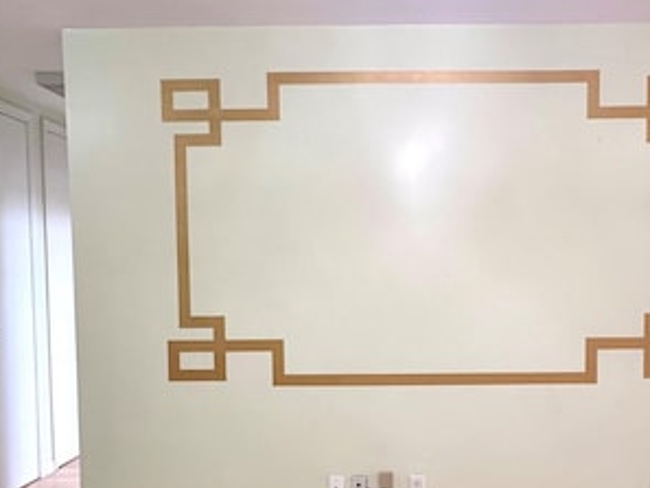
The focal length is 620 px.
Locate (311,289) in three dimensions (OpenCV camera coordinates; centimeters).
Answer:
(-5, 24, 309)

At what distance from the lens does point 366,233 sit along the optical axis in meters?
3.07

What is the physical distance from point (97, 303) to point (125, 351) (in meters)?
0.27

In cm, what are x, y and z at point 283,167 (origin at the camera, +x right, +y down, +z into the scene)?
(-18, -36, 314)

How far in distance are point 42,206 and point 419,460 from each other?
327 centimetres

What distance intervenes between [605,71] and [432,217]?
109 cm

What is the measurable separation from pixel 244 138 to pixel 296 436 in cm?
149

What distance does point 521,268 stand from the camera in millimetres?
2959

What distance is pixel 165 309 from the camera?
3.18 metres

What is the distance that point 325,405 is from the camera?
120 inches

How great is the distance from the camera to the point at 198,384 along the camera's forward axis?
3.13 m

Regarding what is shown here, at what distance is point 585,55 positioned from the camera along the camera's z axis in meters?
2.95

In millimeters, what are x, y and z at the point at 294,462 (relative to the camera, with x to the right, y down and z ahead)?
(-143, 1105, 3053)

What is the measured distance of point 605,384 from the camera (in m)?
2.86

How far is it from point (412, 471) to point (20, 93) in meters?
3.45

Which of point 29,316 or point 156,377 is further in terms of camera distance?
point 29,316

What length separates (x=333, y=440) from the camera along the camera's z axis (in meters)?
3.04

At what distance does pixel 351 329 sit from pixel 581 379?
1.17 meters

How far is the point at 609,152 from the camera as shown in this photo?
292 centimetres

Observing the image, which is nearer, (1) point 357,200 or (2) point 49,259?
(1) point 357,200
